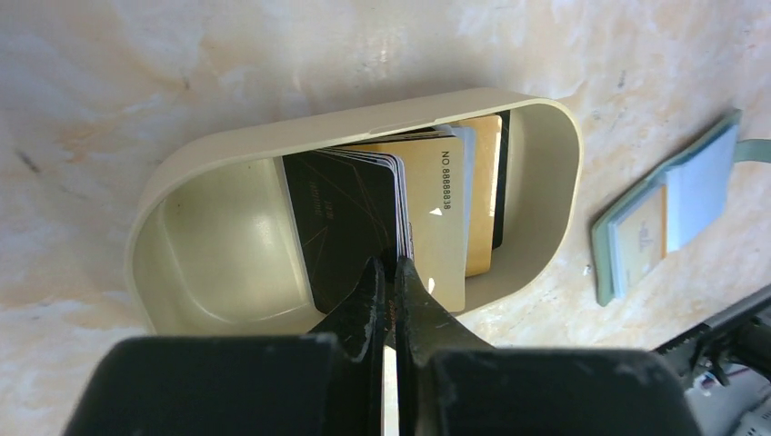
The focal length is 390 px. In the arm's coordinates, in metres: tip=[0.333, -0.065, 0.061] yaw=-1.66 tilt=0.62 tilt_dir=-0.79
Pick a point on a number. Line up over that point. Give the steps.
Number: at (446, 182)
Going straight down, the gripper lands at: (348, 220)
Gap right in the picture ~ 0.031 m
Gap up in the picture ~ 0.027 m
Picture right, in the arm's axes = (cos(yaw), sin(yaw)) = (cos(-1.66), sin(-1.66)) = (-0.089, -0.996)
Picture up, in the arm's axes = (-sin(yaw), cos(yaw)) = (0.996, -0.089)
Move = gap right * picture right + gap up * picture up = 0.031 * (-0.089, -0.996) + 0.027 * (0.996, -0.089) = (0.024, -0.033) m
Goal = tip + move = (0.333, -0.065) + (0.024, -0.033) = (0.357, -0.098) m
Distance to move = sqrt(0.024**2 + (-0.033)**2) = 0.041 m
Lined up already (within 0.02 m)? 0.041 >= 0.02, so no
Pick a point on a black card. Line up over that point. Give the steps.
Black card: at (350, 218)
Going straight down, the gripper lands at: (348, 220)
Gap right in the picture ~ -0.011 m
Gap up in the picture ~ 0.017 m
Picture right, in the arm's axes = (cos(yaw), sin(yaw)) = (cos(-1.66), sin(-1.66)) = (-0.089, -0.996)
Picture up, in the arm's axes = (-sin(yaw), cos(yaw)) = (0.996, -0.089)
Move = gap right * picture right + gap up * picture up = -0.011 * (-0.089, -0.996) + 0.017 * (0.996, -0.089) = (0.018, 0.009) m
Goal = tip + move = (0.333, -0.065) + (0.018, 0.009) = (0.351, -0.056) m
Distance to move = sqrt(0.018**2 + 0.009**2) = 0.02012 m
Lined up already (within 0.02 m)? 0.02012 >= 0.02, so no
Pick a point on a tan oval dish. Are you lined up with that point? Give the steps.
Tan oval dish: at (363, 122)
Going straight down, the gripper lands at: (348, 220)
Gap right in the picture ~ -0.002 m
Gap up in the picture ~ 0.052 m
Picture right, in the arm's axes = (cos(yaw), sin(yaw)) = (cos(-1.66), sin(-1.66)) = (-0.089, -0.996)
Picture up, in the arm's axes = (-sin(yaw), cos(yaw)) = (0.996, -0.089)
Move = gap right * picture right + gap up * picture up = -0.002 * (-0.089, -0.996) + 0.052 * (0.996, -0.089) = (0.052, -0.003) m
Goal = tip + move = (0.333, -0.065) + (0.052, -0.003) = (0.385, -0.068) m
Distance to move = sqrt(0.052**2 + (-0.003)**2) = 0.052 m
Lined up (within 0.02 m)? 0.052 >= 0.02, so no
